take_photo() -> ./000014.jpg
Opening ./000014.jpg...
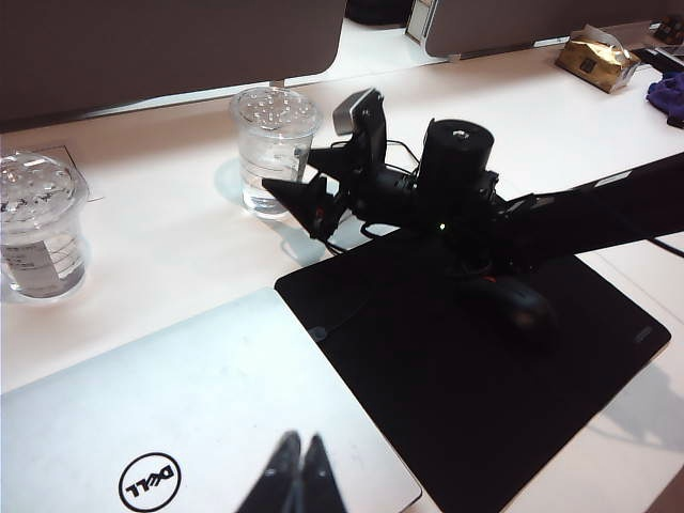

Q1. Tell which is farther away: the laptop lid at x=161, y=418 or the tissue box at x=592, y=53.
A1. the tissue box

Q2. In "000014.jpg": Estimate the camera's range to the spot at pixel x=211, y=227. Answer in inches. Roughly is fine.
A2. 21in

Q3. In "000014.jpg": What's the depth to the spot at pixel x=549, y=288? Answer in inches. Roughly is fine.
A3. 23in

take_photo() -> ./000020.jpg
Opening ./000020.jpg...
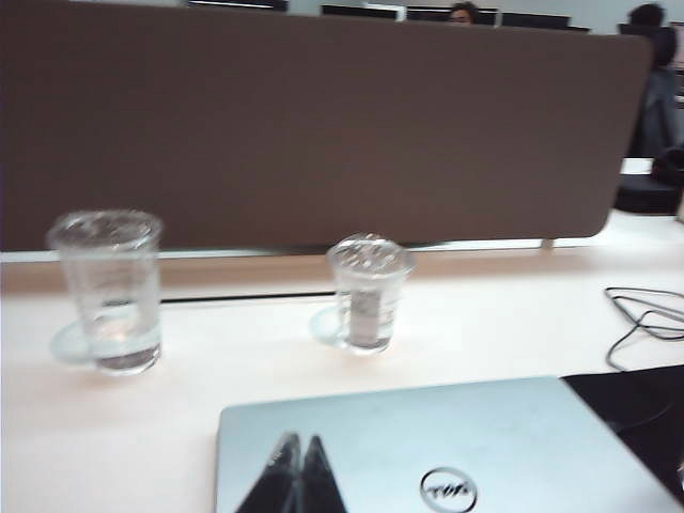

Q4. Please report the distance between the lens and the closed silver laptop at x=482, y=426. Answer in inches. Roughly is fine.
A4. 16in

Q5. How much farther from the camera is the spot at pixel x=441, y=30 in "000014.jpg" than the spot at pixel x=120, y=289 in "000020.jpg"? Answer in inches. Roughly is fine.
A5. 18in

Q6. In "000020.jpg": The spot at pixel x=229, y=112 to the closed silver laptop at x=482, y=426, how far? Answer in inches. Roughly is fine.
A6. 19in

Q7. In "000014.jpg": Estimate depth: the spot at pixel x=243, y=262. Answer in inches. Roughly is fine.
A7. 20in

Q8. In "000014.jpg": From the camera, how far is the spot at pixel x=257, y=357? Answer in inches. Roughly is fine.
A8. 17in

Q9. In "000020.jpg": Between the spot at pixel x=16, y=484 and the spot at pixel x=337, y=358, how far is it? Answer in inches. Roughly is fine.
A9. 12in

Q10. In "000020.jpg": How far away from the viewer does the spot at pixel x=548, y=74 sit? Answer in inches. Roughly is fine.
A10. 28in

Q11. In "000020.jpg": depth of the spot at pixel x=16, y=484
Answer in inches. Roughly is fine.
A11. 14in

